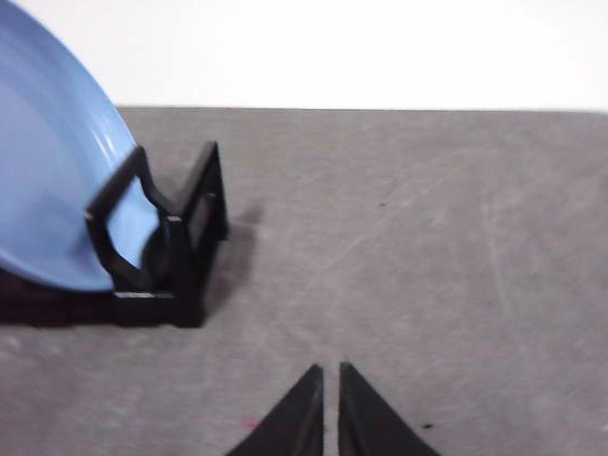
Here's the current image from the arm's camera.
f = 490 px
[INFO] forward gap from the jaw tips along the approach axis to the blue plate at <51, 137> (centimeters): 24.9
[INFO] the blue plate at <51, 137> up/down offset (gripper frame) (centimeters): 2.8 up
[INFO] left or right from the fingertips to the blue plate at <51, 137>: left
